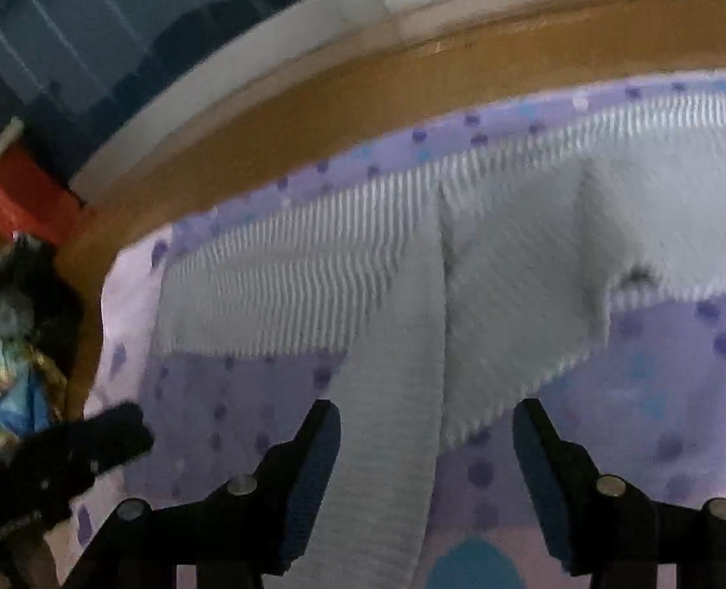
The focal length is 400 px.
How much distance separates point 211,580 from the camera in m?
0.050

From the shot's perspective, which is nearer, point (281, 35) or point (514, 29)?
point (514, 29)

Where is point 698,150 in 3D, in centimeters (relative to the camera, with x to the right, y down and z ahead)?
(15.4, -7.1, 13.1)

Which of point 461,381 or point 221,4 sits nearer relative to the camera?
point 461,381

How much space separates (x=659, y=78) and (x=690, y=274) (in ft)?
0.465

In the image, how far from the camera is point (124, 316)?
0.305 metres

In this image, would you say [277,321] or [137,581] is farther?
[277,321]

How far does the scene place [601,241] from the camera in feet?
0.451

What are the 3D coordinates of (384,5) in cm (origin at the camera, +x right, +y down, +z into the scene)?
(1.0, -26.6, 30.1)

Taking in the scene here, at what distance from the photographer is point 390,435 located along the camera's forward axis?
0.471ft

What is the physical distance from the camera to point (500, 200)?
175 mm

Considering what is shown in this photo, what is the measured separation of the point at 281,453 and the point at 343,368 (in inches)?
3.35

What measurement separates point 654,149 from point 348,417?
186 mm

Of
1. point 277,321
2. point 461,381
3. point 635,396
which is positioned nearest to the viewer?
point 635,396

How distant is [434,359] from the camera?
5.94 inches

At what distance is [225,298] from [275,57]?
0.909 ft

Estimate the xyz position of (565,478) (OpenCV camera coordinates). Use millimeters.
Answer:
(40, 38, 69)

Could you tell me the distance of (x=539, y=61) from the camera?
21.4 centimetres

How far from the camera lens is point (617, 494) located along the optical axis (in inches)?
2.31

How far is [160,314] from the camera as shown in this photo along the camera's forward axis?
10.79 inches

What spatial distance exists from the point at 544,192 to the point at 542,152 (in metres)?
0.029

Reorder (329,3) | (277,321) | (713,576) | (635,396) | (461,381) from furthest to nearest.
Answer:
1. (329,3)
2. (277,321)
3. (461,381)
4. (635,396)
5. (713,576)

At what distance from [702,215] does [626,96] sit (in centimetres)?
9.6
